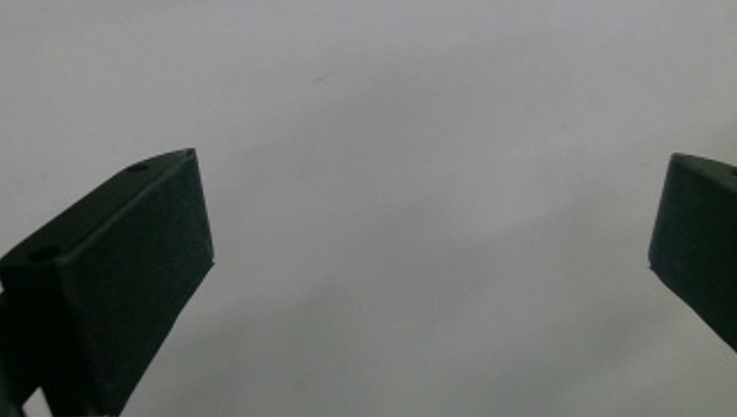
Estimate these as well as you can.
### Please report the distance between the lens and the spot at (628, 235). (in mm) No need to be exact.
132

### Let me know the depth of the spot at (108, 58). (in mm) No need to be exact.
156

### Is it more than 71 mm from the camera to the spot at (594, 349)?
Yes.

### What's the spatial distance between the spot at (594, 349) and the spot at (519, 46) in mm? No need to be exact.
99

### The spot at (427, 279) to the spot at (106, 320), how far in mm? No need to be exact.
77

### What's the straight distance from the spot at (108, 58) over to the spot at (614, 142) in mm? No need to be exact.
159

